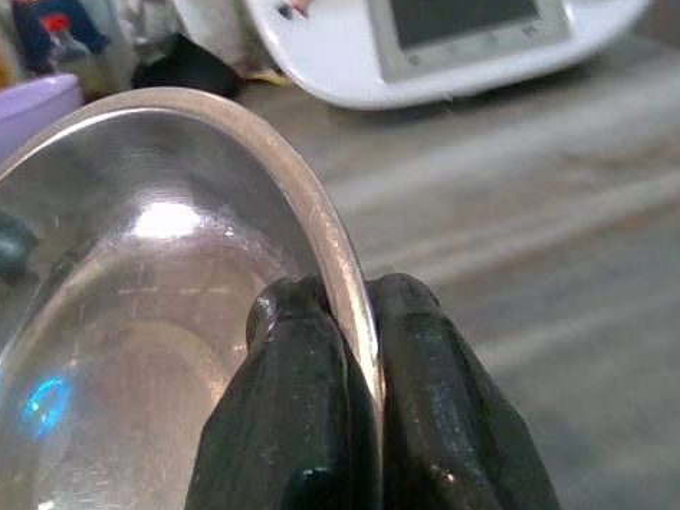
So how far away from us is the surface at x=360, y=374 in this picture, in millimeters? Somewhere near 74 millimeters.
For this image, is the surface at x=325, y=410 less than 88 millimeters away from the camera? yes
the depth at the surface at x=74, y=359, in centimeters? Close to 16.2 centimeters.
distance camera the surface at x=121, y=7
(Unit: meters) Roughly 0.582 meters from the viewpoint.
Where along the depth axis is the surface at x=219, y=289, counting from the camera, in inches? Roughly 5.5 inches from the viewpoint.
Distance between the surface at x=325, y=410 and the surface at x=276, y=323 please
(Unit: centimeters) Best guess: 1.9 centimeters.
